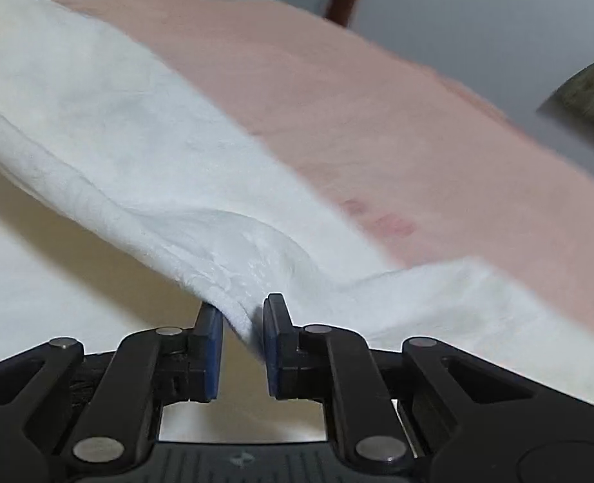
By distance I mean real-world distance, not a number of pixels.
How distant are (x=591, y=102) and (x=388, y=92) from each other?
953 mm

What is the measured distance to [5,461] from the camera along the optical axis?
0.160ft

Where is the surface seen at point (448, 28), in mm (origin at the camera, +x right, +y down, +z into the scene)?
(476, -633, 1319)

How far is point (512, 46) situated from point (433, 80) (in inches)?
33.59

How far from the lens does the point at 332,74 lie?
483 millimetres

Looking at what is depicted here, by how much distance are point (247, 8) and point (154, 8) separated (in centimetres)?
15.0

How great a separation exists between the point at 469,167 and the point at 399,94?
5.20 inches

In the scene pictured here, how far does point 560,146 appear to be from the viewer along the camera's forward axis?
122.7 centimetres

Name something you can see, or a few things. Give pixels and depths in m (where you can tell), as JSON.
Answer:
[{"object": "pants", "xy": [93, 124]}, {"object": "pink bed cover", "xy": [440, 124], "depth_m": 0.480}]

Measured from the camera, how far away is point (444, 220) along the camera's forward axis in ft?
1.12

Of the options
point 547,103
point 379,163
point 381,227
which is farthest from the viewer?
point 547,103

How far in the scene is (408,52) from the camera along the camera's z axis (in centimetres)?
142.2

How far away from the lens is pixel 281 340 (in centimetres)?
10.6

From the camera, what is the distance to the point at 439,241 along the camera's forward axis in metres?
0.32

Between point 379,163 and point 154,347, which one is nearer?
point 154,347

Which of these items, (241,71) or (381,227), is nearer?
(381,227)

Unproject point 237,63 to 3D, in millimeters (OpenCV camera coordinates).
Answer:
(-53, -163, 419)

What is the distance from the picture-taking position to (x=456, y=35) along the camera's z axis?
51.59 inches
